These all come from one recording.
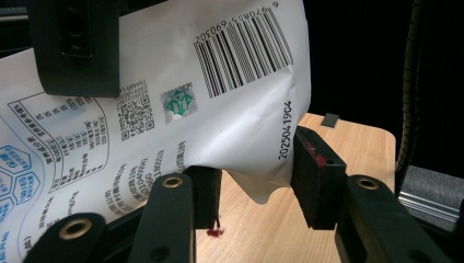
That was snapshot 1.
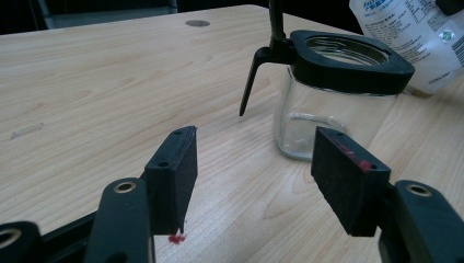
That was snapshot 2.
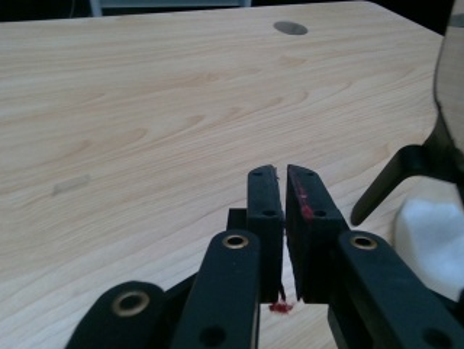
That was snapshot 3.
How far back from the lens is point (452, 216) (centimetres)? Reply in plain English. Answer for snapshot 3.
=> Close to 19.0 cm.
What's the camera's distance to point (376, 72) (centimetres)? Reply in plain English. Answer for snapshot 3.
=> Somewhere near 37.2 cm.
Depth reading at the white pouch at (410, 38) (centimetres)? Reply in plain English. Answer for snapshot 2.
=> It's roughly 25.3 cm from the lens.
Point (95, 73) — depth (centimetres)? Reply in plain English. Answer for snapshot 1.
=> About 6.9 cm from the camera.
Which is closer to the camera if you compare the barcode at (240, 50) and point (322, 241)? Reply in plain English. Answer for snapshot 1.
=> Should be the barcode at (240, 50).
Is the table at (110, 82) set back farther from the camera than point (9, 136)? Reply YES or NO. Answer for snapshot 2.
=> YES
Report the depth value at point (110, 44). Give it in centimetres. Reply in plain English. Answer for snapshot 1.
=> That's 6.7 cm.
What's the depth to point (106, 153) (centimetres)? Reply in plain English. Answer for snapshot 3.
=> Roughly 23.4 cm from the viewpoint.
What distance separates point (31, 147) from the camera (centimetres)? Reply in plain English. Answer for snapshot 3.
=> Looks like 23.1 cm.
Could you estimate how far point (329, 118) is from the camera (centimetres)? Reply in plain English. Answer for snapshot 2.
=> About 16.6 cm from the camera.
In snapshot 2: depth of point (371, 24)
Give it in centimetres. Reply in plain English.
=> That's 26.5 cm.
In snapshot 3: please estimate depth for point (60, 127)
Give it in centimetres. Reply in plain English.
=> Its depth is about 24.9 cm.
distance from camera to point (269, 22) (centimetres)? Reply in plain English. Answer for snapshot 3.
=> Somewhere near 44.8 cm.
